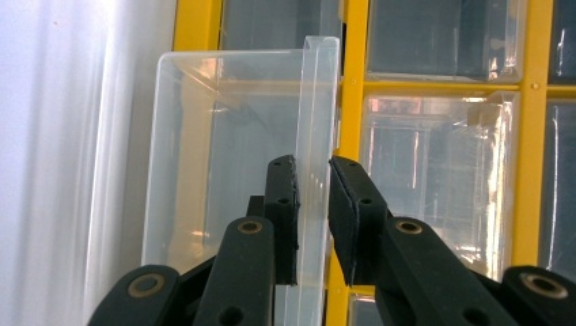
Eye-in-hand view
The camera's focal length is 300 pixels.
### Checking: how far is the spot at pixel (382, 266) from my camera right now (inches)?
Seen from the camera, the spot at pixel (382, 266) lies at a depth of 2.9 inches.

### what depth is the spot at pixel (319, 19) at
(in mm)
The camera sees the spot at pixel (319, 19) at a depth of 181 millimeters.

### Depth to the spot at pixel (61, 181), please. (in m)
Relative to the camera, the spot at pixel (61, 181) sits at a depth of 0.116 meters.

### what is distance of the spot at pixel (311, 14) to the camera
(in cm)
From the viewpoint of this photo, the spot at pixel (311, 14) is 18.5 centimeters away.

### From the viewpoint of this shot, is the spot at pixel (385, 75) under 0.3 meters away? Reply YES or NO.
YES

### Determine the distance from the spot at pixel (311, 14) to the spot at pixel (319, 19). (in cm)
The Euclidean distance from the spot at pixel (311, 14) to the spot at pixel (319, 19) measures 0.8 centimeters.

